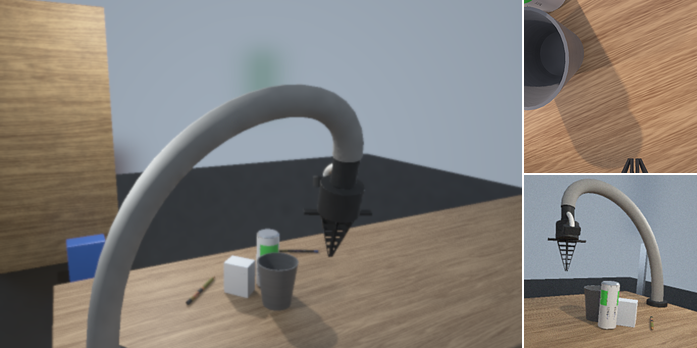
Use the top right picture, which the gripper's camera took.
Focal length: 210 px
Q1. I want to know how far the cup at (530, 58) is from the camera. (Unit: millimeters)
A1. roughly 248 millimeters

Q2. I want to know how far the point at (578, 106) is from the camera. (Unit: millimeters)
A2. roughly 279 millimeters

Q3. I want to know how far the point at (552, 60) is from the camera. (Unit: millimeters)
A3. roughly 267 millimeters

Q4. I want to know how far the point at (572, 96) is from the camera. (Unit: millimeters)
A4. roughly 277 millimeters

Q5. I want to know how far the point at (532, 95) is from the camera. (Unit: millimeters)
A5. roughly 205 millimeters

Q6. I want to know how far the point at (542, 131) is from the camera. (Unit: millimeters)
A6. roughly 294 millimeters

